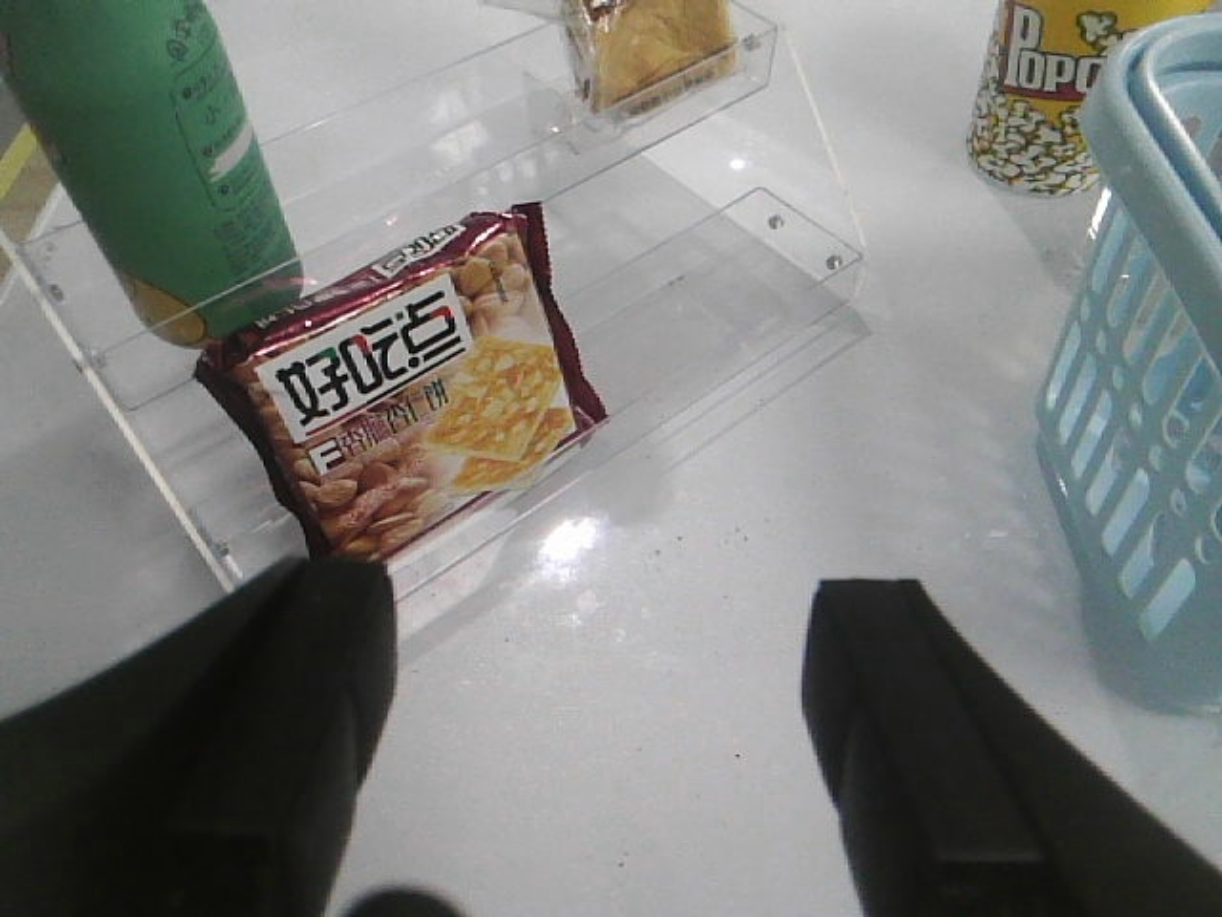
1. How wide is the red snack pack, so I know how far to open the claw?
Approximately 13.3 cm.
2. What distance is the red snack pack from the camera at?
Approximately 36.9 cm.
